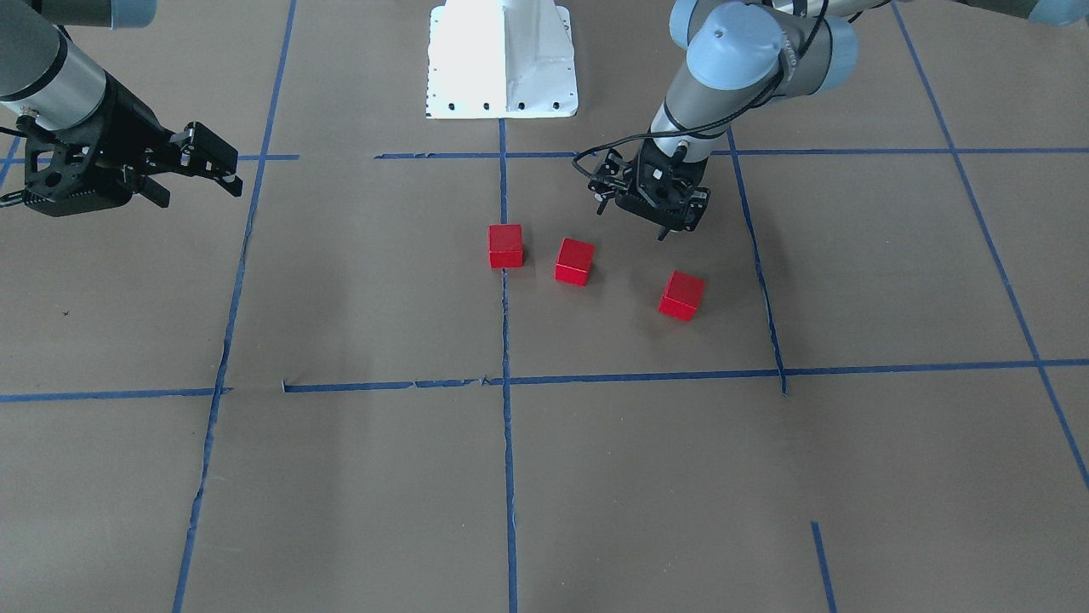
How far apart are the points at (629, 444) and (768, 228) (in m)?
0.433
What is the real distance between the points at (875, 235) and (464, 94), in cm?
73.1
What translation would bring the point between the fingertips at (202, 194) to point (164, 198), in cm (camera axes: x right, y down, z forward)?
-4.3, 0.5, 0.0
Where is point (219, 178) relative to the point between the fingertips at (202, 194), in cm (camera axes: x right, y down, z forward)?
4.7, -0.8, -4.8
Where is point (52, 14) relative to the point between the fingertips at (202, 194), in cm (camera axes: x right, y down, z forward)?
-5.4, -13.5, -14.0
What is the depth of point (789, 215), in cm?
97.2
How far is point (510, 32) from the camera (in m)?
0.944
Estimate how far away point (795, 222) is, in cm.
96.9
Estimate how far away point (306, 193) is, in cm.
95.1
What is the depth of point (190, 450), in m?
0.779
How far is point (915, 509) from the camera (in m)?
0.785
